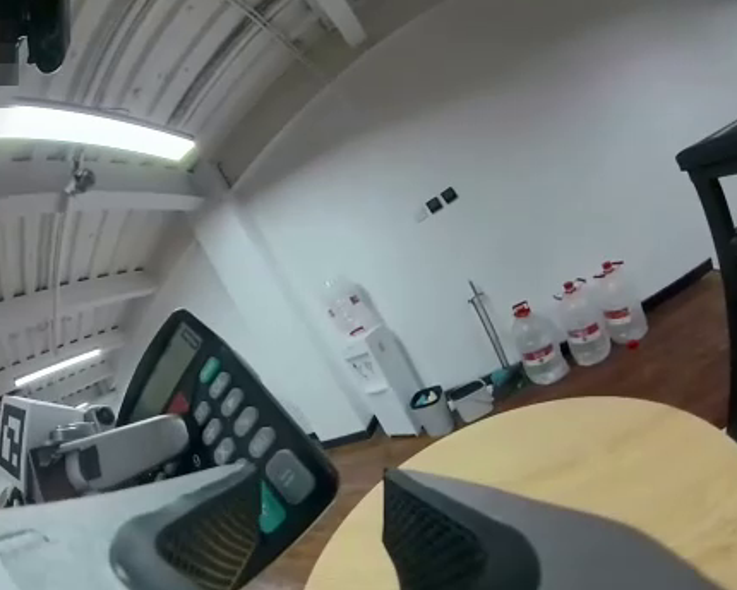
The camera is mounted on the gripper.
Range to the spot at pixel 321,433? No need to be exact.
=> Approx. 207 cm
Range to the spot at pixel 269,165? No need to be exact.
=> Approx. 199 cm
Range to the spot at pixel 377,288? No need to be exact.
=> Approx. 193 cm
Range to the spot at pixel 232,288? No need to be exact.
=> Approx. 210 cm
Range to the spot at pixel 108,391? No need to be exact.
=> Approx. 330 cm
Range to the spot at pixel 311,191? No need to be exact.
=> Approx. 195 cm
